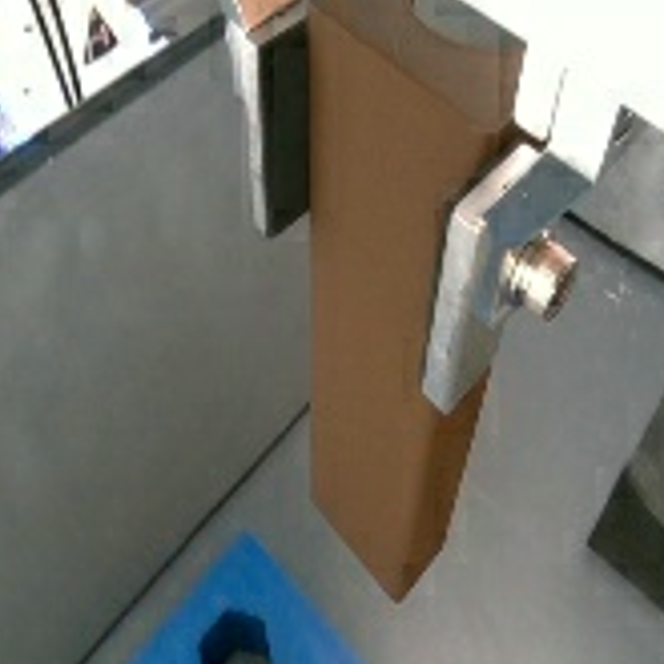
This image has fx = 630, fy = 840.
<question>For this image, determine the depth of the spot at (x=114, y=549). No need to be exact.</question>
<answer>It's about 41 centimeters away.</answer>
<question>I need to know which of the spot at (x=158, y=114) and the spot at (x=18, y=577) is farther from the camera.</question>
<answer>The spot at (x=158, y=114) is further.</answer>
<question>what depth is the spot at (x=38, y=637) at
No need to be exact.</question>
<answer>Looks like 38 centimeters.</answer>
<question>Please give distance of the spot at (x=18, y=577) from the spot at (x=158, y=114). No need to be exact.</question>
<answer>It comes to 25 centimeters.</answer>
